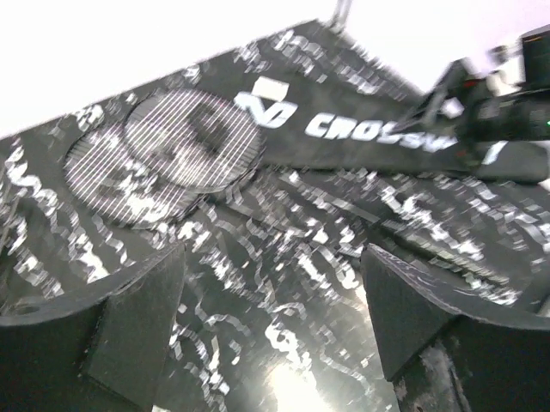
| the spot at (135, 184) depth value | 51.8 centimeters |
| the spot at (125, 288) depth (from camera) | 9.1 centimeters |
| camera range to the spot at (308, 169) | 57.5 centimeters |
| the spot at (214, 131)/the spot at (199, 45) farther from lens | the spot at (199, 45) |
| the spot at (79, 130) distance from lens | 56.2 centimeters |
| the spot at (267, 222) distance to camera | 51.3 centimeters |
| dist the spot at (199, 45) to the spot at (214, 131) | 22.8 centimeters |
